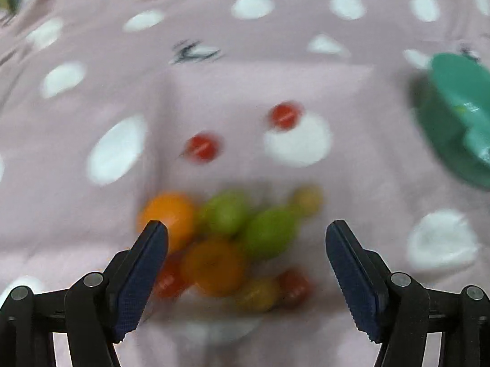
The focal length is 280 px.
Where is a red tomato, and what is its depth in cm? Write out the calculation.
Location: (284, 117)
Opposite edges: (278, 129), (291, 102)
Apparent size = √((291 − 278)² + (129 − 102)²) = 30 px
Physical size ≈ 3.2 cm
Distance from the camera = focal length × physical size ÷ apparent size = 280 × 3.2 ÷ 30 = 29.9 cm
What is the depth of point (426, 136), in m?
0.291
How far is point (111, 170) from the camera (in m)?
0.232
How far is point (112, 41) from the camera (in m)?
0.397
